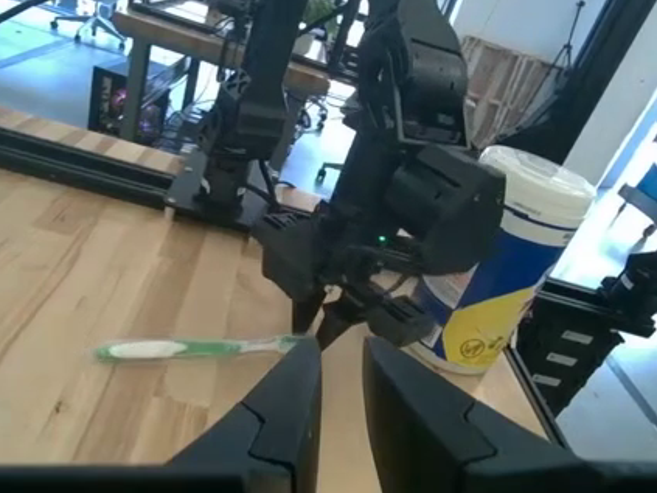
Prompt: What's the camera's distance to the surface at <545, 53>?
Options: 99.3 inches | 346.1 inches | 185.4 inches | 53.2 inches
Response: 185.4 inches

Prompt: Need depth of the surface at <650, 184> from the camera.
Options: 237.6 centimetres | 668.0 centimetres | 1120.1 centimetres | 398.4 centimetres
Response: 398.4 centimetres

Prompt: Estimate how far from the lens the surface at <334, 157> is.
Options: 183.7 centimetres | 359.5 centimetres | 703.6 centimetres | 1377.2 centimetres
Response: 359.5 centimetres

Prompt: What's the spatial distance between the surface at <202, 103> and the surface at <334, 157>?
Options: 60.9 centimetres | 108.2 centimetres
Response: 108.2 centimetres

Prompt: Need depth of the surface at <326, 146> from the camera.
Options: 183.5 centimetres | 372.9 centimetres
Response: 372.9 centimetres

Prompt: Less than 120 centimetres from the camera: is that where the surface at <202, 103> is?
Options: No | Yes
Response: No

